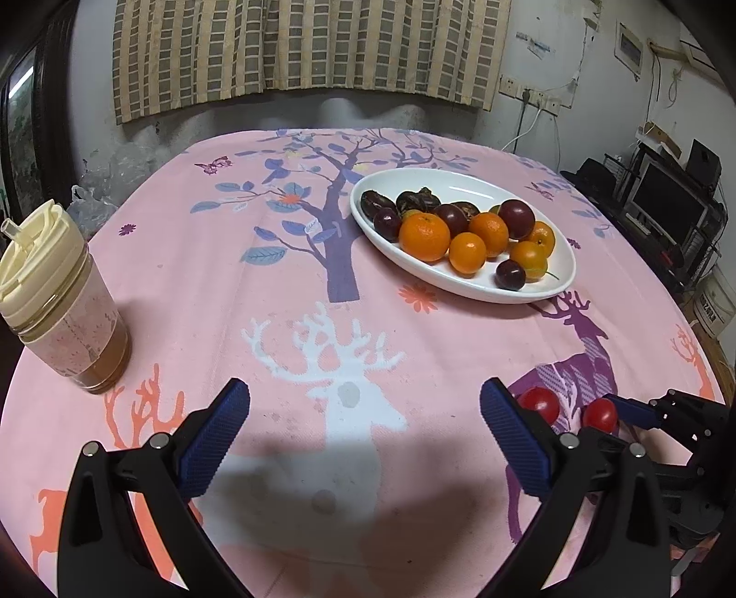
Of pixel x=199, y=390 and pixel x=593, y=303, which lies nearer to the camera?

pixel x=199, y=390

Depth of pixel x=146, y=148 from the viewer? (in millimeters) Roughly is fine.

769

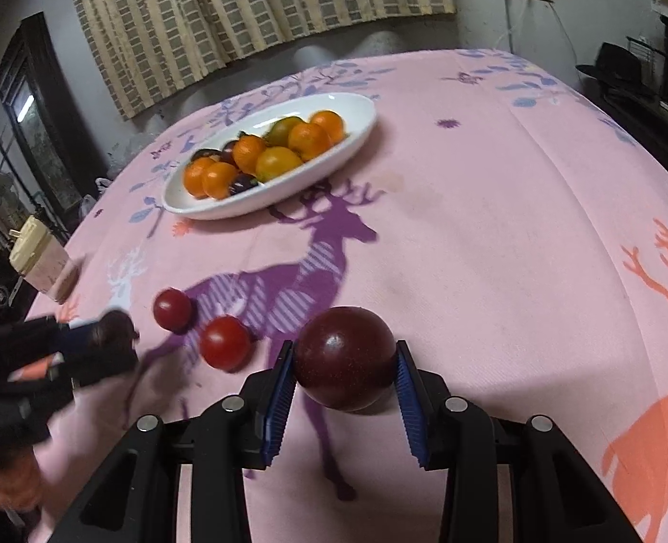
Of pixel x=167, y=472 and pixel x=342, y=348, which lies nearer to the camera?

pixel x=167, y=472

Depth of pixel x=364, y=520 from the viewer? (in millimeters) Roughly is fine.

90

